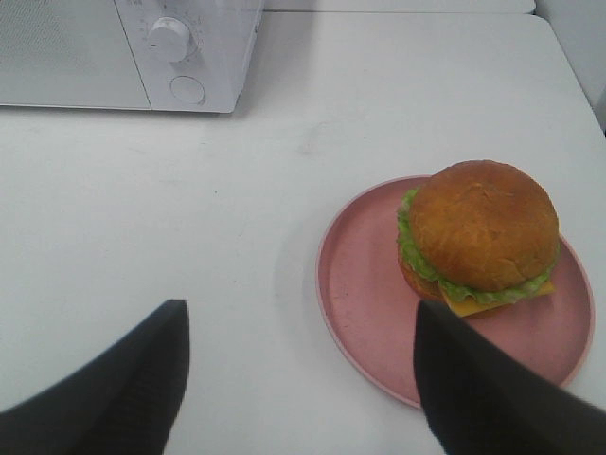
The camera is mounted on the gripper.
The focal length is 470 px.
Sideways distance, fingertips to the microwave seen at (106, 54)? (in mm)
Best guess: 188 millimetres to the left.
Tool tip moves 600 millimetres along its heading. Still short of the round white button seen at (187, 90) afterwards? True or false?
False
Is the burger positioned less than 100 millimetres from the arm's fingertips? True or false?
False
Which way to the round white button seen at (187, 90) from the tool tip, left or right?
Left, that's it.
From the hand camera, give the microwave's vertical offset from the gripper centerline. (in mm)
47 millimetres up in the wrist view.
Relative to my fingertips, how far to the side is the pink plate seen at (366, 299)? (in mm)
Should be 55 millimetres to the right.
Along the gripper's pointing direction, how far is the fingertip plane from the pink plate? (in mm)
About 223 millimetres, forward only.
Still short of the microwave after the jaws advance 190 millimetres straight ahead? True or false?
True
